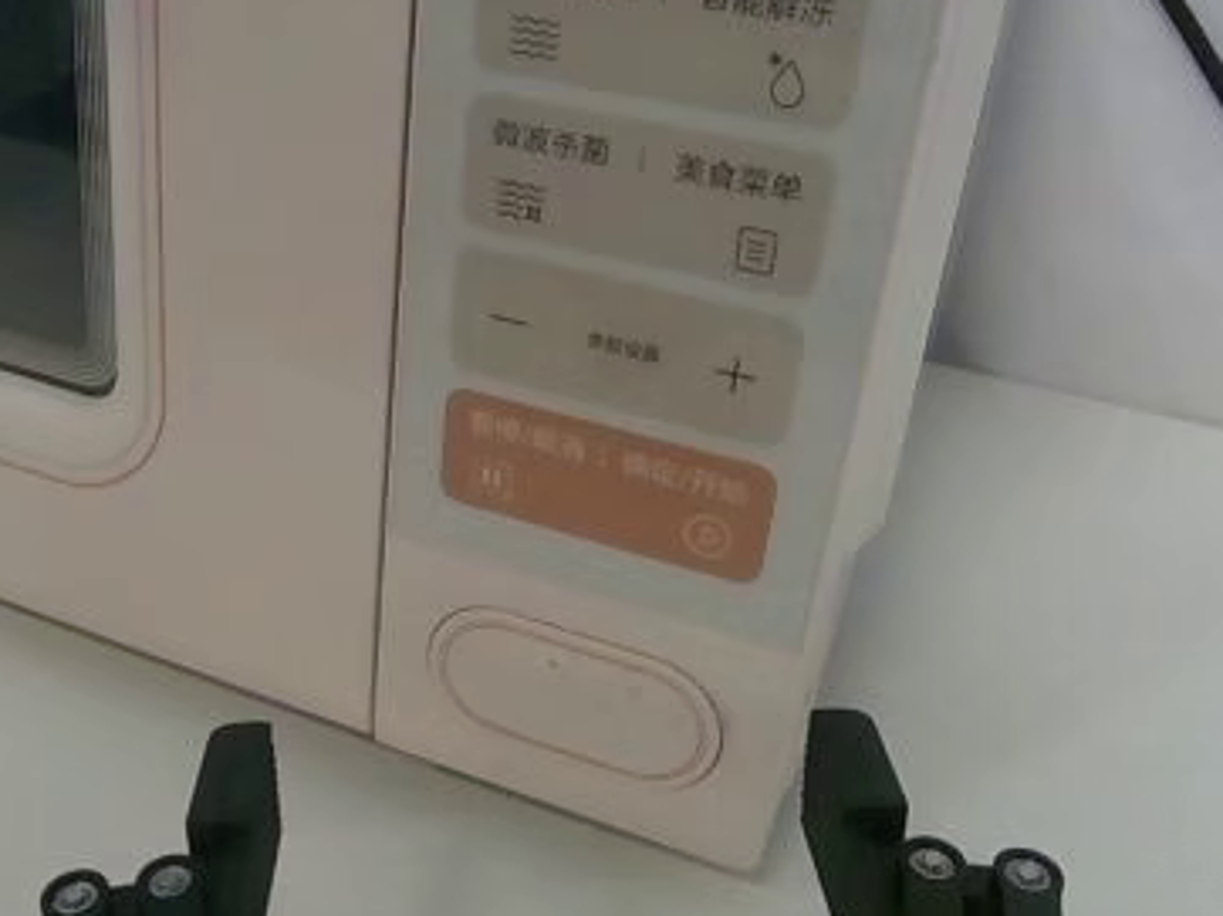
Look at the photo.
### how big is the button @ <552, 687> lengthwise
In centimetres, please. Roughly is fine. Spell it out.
six centimetres

